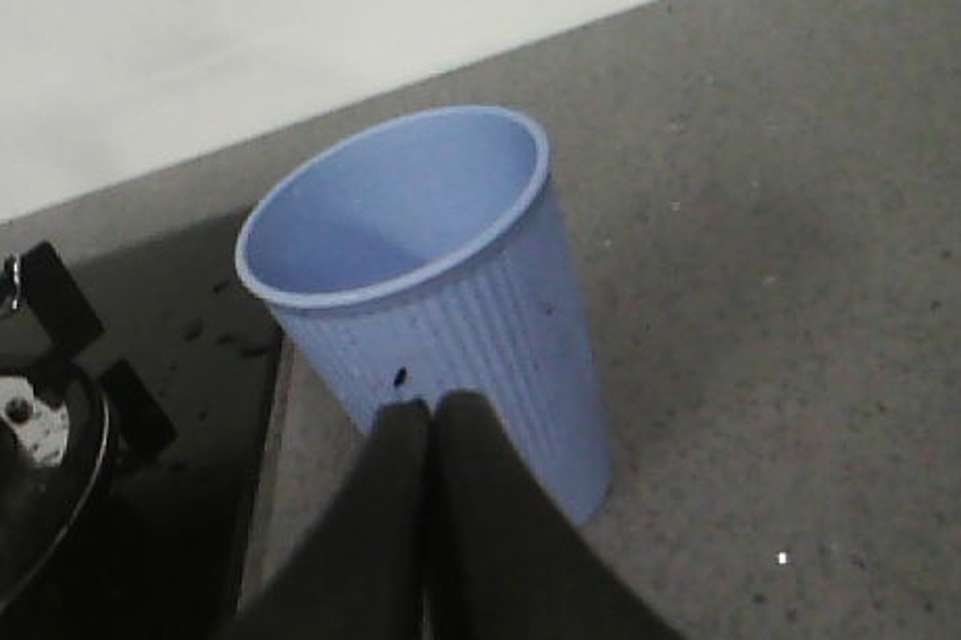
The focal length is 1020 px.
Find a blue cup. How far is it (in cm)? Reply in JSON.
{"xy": [426, 222], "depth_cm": 29.6}
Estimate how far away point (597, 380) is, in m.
0.275
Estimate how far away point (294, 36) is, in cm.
58.1
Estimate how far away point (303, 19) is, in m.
0.576
